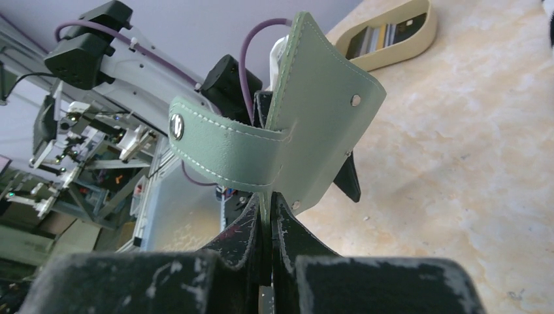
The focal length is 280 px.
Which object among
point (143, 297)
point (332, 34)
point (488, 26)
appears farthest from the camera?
point (332, 34)

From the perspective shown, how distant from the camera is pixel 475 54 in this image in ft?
1.309

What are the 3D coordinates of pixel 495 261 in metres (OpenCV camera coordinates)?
(0.215, 0.101, 0.275)

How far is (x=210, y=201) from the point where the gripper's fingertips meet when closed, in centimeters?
58.9

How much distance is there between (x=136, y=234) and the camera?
925 millimetres

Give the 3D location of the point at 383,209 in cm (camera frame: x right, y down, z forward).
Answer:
(14.4, 6.8, 38.3)

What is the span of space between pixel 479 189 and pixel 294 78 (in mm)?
296

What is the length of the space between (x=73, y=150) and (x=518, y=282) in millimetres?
3244

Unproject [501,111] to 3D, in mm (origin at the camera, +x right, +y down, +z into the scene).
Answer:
(271, -57, 338)

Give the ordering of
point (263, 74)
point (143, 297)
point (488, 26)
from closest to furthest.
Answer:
point (143, 297)
point (488, 26)
point (263, 74)

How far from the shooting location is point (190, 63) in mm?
792

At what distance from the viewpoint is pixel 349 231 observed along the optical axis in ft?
1.322

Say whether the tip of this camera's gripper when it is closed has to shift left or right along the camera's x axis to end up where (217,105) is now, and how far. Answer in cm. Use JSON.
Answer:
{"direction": "left", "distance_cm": 8.0}

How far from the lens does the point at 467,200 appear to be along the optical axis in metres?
0.318

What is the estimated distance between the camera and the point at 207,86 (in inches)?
14.93

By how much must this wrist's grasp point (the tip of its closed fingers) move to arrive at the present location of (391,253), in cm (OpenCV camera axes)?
(14.6, 9.6, 19.9)

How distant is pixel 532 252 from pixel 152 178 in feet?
3.629

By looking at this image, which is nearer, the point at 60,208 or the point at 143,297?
the point at 143,297

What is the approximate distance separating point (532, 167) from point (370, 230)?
0.620 ft

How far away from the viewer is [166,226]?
81.0 cm

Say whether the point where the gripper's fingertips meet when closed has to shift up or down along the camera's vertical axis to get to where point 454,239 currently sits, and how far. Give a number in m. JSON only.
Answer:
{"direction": "down", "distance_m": 0.068}

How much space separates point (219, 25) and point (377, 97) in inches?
25.77

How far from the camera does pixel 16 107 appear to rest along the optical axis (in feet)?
9.048

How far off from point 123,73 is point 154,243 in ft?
1.898

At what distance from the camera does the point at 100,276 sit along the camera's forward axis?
32 mm

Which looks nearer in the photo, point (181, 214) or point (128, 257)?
point (128, 257)

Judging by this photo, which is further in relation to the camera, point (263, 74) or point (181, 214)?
point (263, 74)
